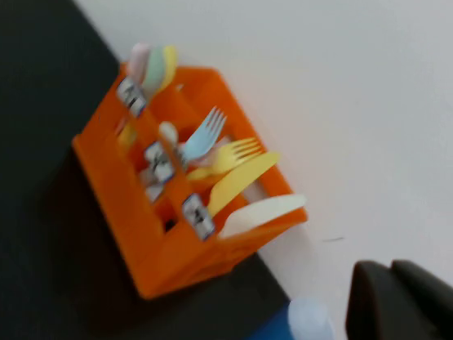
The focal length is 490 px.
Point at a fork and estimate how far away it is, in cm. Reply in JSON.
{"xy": [230, 155], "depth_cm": 49.2}
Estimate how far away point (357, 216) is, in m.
0.54
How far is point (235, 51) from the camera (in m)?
0.57
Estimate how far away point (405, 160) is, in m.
0.49
